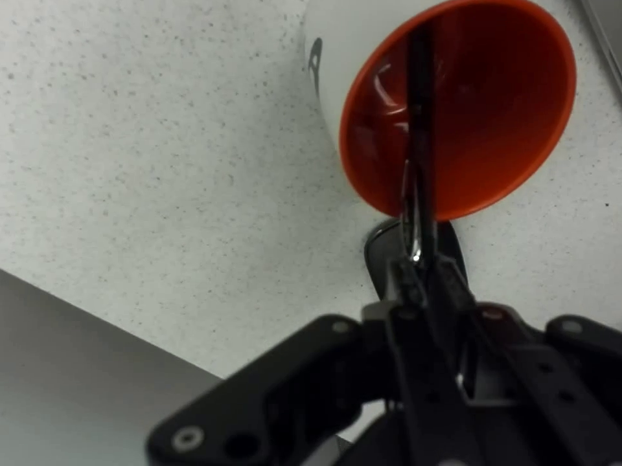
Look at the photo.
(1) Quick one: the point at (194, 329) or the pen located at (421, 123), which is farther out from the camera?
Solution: The point at (194, 329).
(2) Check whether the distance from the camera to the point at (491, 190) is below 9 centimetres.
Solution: No.
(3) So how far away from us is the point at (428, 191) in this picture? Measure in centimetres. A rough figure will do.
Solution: 17 centimetres.
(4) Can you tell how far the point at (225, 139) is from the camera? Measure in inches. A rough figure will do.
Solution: 10 inches.
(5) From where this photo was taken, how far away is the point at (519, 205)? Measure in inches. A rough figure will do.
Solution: 12 inches.
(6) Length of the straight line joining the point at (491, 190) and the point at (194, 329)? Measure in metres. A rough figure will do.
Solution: 0.24 metres.
